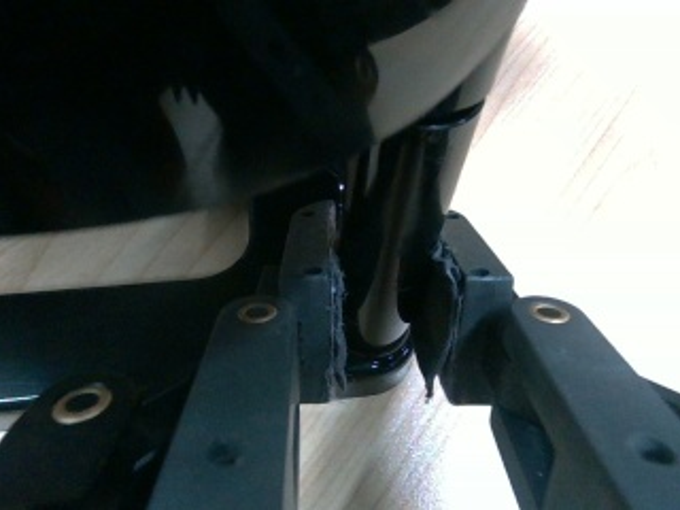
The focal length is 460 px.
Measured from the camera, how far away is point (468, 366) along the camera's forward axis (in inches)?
3.26

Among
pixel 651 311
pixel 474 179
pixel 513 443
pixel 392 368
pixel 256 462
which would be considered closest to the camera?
pixel 256 462

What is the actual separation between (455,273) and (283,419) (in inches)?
1.63

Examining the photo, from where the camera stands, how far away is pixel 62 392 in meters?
0.06

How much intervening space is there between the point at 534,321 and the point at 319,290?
0.115 ft

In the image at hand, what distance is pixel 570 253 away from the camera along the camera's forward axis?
0.14 m

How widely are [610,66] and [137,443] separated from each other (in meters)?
0.21

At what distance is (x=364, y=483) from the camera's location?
0.10 metres

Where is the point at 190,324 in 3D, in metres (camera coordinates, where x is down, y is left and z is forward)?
(0.015, 0.033, 0.102)

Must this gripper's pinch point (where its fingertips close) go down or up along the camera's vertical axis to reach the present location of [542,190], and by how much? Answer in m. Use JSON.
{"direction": "up", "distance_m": 0.023}

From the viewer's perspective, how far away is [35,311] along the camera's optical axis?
0.350 ft

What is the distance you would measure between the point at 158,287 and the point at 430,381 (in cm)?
6.5

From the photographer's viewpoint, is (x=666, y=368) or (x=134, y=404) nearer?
(x=134, y=404)

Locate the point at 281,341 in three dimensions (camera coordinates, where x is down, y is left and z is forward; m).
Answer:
(0.013, 0.009, 0.069)

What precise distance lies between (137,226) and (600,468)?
0.13m

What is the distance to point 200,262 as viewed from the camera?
127 mm

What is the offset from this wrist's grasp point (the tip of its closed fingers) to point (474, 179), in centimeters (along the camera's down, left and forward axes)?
(-2.7, -3.3, 3.9)

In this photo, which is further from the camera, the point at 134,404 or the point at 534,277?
the point at 534,277

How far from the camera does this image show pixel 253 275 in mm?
111

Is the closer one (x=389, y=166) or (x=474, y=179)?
(x=389, y=166)

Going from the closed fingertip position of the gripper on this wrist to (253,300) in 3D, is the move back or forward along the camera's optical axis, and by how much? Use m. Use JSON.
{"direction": "back", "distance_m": 0.035}

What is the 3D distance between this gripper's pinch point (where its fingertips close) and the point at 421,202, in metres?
0.04

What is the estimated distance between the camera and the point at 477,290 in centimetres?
7.8

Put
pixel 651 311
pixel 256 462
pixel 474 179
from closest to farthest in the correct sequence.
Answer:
pixel 256 462, pixel 651 311, pixel 474 179

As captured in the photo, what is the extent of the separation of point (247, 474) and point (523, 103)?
16.7 cm

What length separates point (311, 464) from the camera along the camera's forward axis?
4.00 inches

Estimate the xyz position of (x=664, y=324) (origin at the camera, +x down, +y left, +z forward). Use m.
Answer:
(0.019, -0.088, 0.124)
